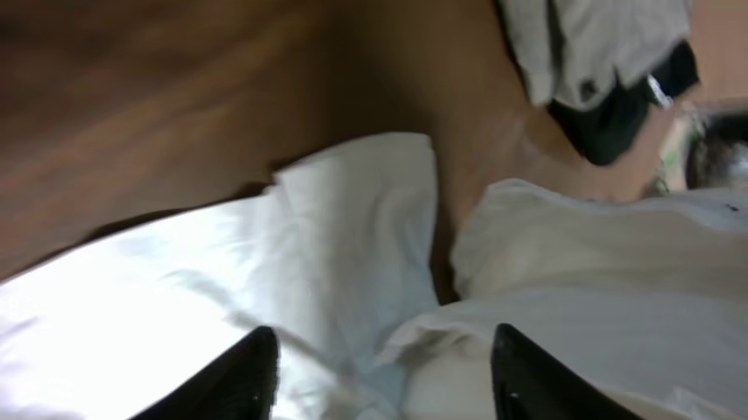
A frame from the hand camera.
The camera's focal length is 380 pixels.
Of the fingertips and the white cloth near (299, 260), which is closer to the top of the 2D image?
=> The white cloth near (299, 260) is closer to the top edge than the fingertips.
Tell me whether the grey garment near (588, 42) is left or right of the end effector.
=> From what I can see, right.
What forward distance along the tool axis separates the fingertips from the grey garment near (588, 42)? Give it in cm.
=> The grey garment near (588, 42) is 27.7 cm ahead.
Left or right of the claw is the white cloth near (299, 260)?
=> Left, judging by the image.
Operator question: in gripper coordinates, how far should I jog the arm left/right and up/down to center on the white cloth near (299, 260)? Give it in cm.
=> You'd move 4.7 cm to the left and 5.8 cm down.
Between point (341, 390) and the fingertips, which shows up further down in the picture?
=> Point (341, 390) is further down in the picture.
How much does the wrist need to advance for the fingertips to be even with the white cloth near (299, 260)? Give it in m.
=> About 0.125 m along the axis.
